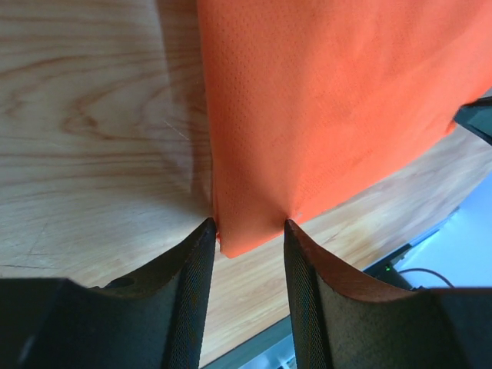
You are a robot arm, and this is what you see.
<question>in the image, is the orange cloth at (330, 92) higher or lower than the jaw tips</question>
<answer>The orange cloth at (330, 92) is higher in the image.</answer>
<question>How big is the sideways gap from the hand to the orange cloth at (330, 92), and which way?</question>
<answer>37 mm to the right, more or less.</answer>
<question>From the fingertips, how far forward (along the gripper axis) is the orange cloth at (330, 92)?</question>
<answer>Around 37 mm forward.</answer>
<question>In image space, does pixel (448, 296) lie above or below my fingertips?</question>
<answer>Pixel (448, 296) appears below the fingertips in the image.</answer>
